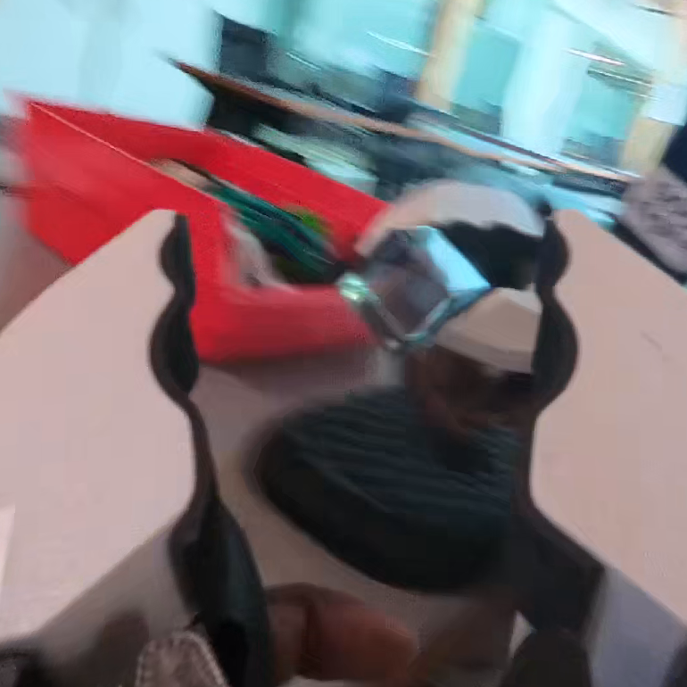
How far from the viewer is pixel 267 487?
13.22 inches

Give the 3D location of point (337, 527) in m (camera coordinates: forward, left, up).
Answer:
(0.312, 0.002, -0.074)

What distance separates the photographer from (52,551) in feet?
0.234

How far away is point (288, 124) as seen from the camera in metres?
2.713

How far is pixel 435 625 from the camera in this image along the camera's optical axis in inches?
11.50

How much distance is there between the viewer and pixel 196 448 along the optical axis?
8.0 cm

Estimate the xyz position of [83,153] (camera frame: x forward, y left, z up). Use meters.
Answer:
(0.494, 0.180, 0.136)

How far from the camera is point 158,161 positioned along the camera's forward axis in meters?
0.673

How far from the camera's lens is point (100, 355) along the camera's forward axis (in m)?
0.092

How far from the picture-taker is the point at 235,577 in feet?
0.875

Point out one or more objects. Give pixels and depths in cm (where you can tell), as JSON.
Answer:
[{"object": "red bin", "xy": [153, 198]}, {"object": "cube", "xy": [417, 286], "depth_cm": 18.3}]
